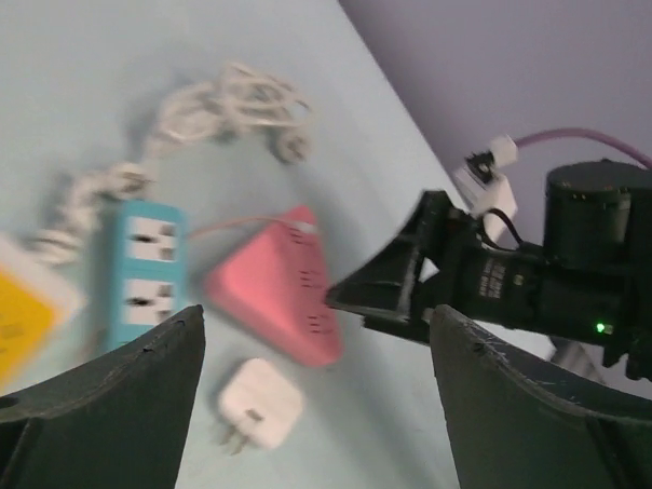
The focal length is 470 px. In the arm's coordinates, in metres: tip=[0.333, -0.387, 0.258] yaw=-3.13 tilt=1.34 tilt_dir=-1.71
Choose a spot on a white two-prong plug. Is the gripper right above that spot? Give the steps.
White two-prong plug: at (261, 402)
Spot straight below the gripper: (137, 403)
Gap right in the image ≈ 0.093 m
Gap up in the image ≈ 0.006 m
Image right, in the arm's axes = (cos(yaw), sin(yaw)) = (cos(-3.13), sin(-3.13)) = (-1.000, -0.012)
Image up, in the arm's axes = (-sin(yaw), cos(yaw)) = (0.012, -1.000)
Move = gap right × image right + gap up × image up = 0.093 × (-1.000, -0.012) + 0.006 × (0.012, -1.000) = (-0.093, -0.007) m
New position = tip + move = (0.333, -0.387) + (-0.093, -0.007) = (0.240, -0.394) m
Length of the move = √((-0.093)² + (-0.007)²) = 0.093 m
Lined up (within 0.02 m)? 0.093 ≥ 0.02, so no
